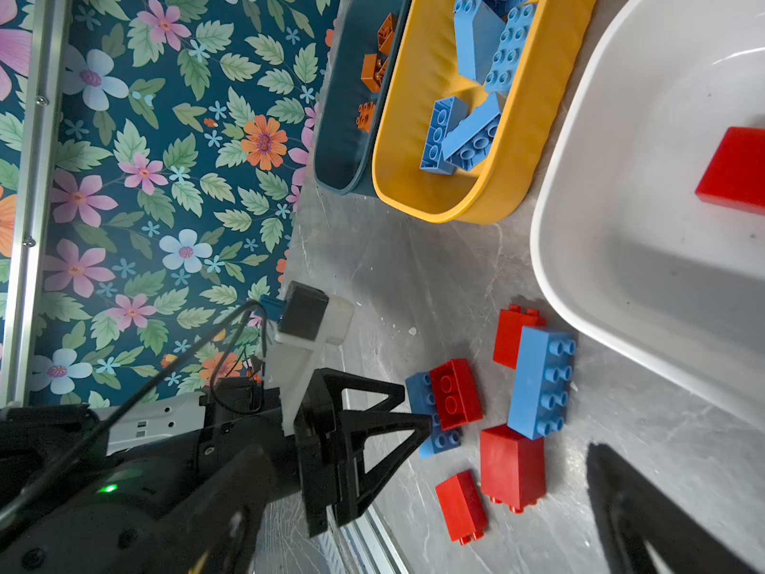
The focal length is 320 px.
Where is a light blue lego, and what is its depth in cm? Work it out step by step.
Pixel: (545, 347)
Opposite edges: (515, 380), (563, 387)
Apparent size = sqrt((563 - 515)^2 + (387 - 380)^2) = 49 px
Actual size: about 3.2 cm
Distance from the camera = focal length * actual size / apparent size = 320 * 3.2 / 49 = 20.9 cm
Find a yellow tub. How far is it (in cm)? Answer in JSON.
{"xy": [478, 196], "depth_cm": 22.0}
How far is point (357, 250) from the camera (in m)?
0.472
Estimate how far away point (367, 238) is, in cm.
45.4
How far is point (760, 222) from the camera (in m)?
0.155
